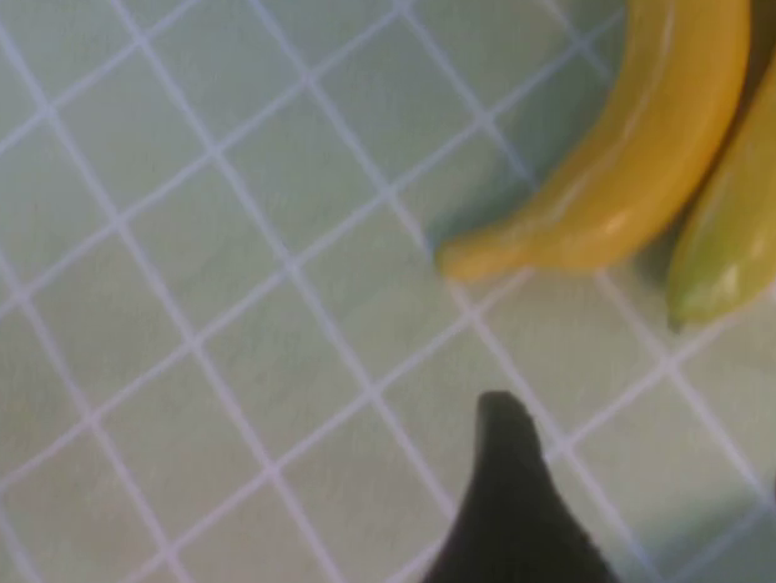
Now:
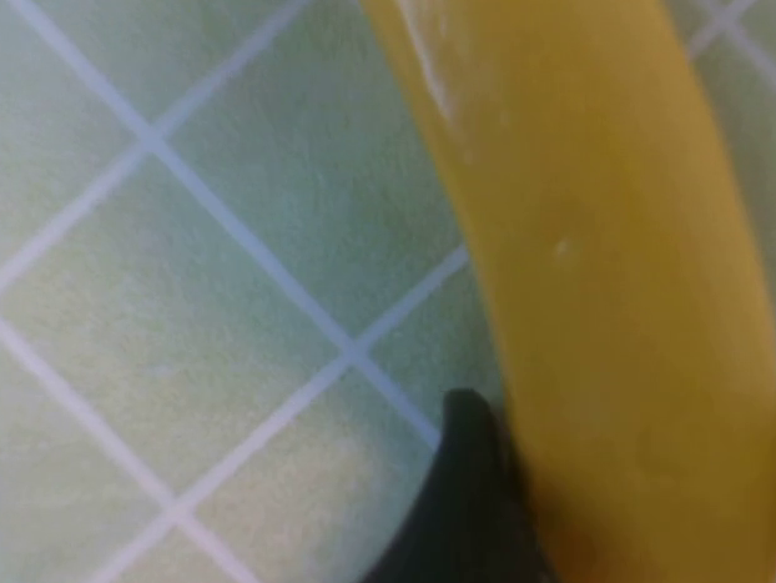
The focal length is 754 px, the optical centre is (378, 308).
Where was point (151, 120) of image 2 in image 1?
[402, 20]
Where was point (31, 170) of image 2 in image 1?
[338, 38]
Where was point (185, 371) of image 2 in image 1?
[398, 143]
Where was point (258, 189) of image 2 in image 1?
[451, 56]
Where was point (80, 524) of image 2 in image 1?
[329, 216]
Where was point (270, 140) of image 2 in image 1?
[461, 34]
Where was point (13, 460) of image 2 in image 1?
[300, 178]
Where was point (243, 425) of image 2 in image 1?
[425, 173]
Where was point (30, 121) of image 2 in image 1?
[341, 16]
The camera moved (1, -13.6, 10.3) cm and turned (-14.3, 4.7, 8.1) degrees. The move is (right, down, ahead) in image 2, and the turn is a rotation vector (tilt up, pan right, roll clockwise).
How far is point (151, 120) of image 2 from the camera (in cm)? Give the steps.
Same point in image 1: (402, 20)
Lens distortion: small
Corrected for the turn = (402, 20) rotated by (14.3, -4.7, -8.1) degrees = (277, -221)
Disparity in y = -221 - 120 = -341 px
Pixels from centre = -221 - 308 = -529 px
Depth = (focal length * move down - pixels from centre * move ahead) / disparity = (754 * (-13.6) - (-529) * 10.3) / (-341) = (-10254.4 - (-5448.7)) / (-341) = -4805.7 / (-341) = 14.1 cm
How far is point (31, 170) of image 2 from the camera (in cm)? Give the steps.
Same point in image 1: (338, 38)
Lens distortion: small
Corrected for the turn = (338, 38) rotated by (14.3, -4.7, -8.1) degrees = (208, -190)
Disparity in y = -190 - 170 = -360 px
Pixels from centre = -190 - 308 = -498 px
Depth = (focal length * move down - pixels from centre * move ahead) / disparity = (754 * (-13.6) - (-498) * 10.3) / (-360) = (-10254.4 - (-5129.4)) / (-360) = -5125 / (-360) = 14.2 cm
